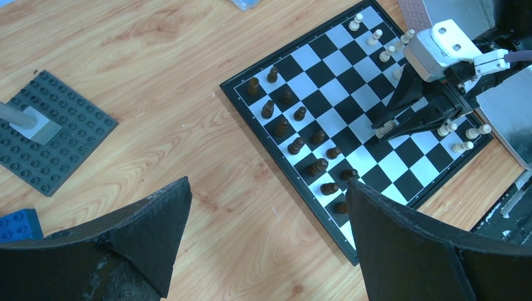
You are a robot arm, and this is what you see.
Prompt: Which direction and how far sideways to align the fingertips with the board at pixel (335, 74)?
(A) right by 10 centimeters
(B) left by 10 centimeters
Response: (A)

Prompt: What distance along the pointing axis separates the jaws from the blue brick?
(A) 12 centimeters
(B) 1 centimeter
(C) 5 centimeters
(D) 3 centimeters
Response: (C)

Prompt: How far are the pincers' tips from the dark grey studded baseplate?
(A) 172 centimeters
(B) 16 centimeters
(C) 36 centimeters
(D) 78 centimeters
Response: (C)

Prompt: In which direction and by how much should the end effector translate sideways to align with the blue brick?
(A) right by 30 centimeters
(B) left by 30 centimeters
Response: (B)

